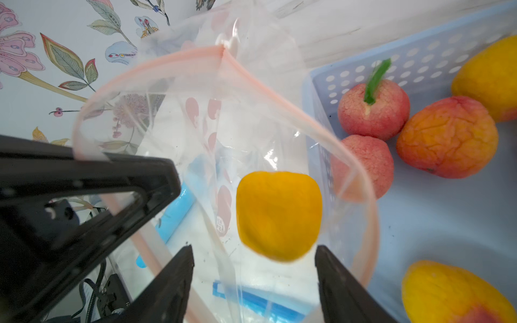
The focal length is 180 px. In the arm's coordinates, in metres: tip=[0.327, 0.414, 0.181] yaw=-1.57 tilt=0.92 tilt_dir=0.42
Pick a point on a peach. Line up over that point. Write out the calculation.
Peach: pixel (449, 137)
Spot straight below the gripper: (313, 240)
Error right in the picture ≈ 0.130 m
Error up in the picture ≈ 0.081 m
Picture right, in the arm's axes = (cos(yaw), sin(yaw)) = (cos(-1.57), sin(-1.57)) = (0.001, -1.000)
Picture up, in the arm's axes = (-sin(yaw), cos(yaw)) = (1.000, 0.001)
Move = error right * picture right + error up * picture up = 0.130 * (0.001, -1.000) + 0.081 * (1.000, 0.001) = (0.081, -0.130) m
New position = tip + move = (0.327, 0.414) + (0.081, -0.130) = (0.408, 0.284) m
Length of the move = sqrt(0.081^2 + (-0.130)^2) = 0.153 m
Lined up before the move (within 0.02 m)? 0.153 >= 0.02, so no
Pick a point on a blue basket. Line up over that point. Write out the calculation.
Blue basket: pixel (449, 221)
Spot straight below the gripper: (313, 240)
Error right in the picture ≈ 0.130 m
Error up in the picture ≈ 0.020 m
Picture right, in the arm's axes = (cos(yaw), sin(yaw)) = (cos(-1.57), sin(-1.57)) = (0.001, -1.000)
Picture up, in the arm's axes = (-sin(yaw), cos(yaw)) = (1.000, 0.001)
Move = error right * picture right + error up * picture up = 0.130 * (0.001, -1.000) + 0.020 * (1.000, 0.001) = (0.020, -0.130) m
New position = tip + move = (0.327, 0.414) + (0.020, -0.130) = (0.347, 0.284) m
Length of the move = sqrt(0.020^2 + (-0.130)^2) = 0.132 m
Lined up before the move (within 0.02 m)? 0.132 >= 0.02, so no
